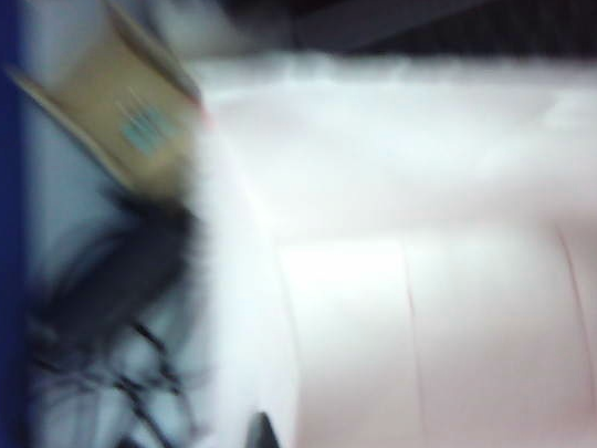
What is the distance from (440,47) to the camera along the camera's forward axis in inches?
12.80

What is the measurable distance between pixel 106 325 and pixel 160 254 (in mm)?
66

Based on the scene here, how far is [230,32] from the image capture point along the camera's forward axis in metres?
0.367

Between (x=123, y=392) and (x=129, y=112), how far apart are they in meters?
0.208

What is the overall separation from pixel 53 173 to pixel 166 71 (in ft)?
0.404

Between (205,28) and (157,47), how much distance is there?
0.123 ft

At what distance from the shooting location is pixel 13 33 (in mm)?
412

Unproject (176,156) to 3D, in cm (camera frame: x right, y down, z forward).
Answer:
(-8.8, -4.9, 36.3)

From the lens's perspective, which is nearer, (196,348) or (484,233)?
(484,233)

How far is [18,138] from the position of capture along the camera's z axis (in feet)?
1.292

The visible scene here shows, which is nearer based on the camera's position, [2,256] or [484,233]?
[484,233]

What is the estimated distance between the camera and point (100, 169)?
1.304 ft

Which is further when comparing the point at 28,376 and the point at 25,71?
the point at 25,71

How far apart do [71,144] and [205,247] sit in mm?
148

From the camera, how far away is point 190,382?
0.351 m

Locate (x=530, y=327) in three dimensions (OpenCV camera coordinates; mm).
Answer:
(121, 54, 264)

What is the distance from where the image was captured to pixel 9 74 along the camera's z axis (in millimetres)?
397

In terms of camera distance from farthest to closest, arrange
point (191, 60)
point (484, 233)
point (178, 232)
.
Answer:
point (191, 60) > point (178, 232) > point (484, 233)

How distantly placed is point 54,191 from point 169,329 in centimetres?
14.8

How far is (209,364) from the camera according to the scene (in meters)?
0.352

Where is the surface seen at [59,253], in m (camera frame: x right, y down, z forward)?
(-0.184, 0.023, 0.389)

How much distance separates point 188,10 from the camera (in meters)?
0.373

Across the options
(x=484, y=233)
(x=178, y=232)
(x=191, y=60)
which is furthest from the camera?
(x=191, y=60)
